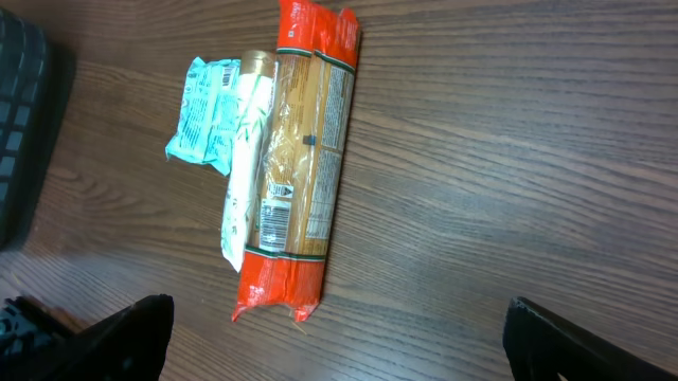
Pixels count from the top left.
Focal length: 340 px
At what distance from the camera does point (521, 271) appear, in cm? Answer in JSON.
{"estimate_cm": 27.5}
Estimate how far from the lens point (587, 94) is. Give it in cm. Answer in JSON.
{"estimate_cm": 26.9}
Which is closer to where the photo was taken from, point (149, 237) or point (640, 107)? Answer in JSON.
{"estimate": "point (640, 107)"}
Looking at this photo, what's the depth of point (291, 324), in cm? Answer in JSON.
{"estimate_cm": 34.7}
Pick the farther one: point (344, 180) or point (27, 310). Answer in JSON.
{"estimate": "point (27, 310)"}
